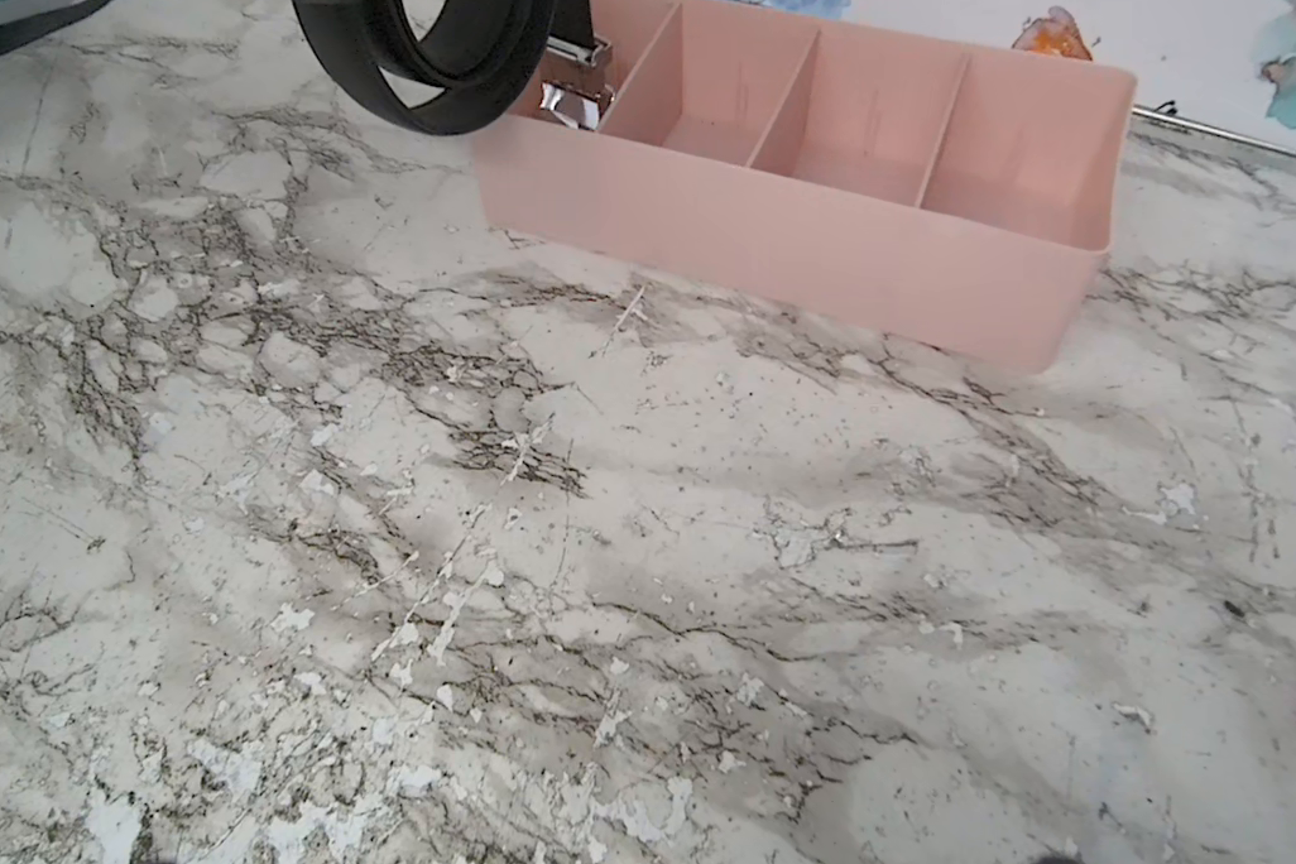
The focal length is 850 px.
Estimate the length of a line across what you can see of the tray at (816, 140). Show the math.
Physical size ≈ 13.2 cm
Opposite edges: (772, 297), (822, 20)
Apparent size = √((822 - 772)² + (297 - 20)²) = 281 px
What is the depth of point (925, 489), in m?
0.349
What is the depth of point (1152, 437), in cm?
35.4
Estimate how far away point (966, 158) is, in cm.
42.5
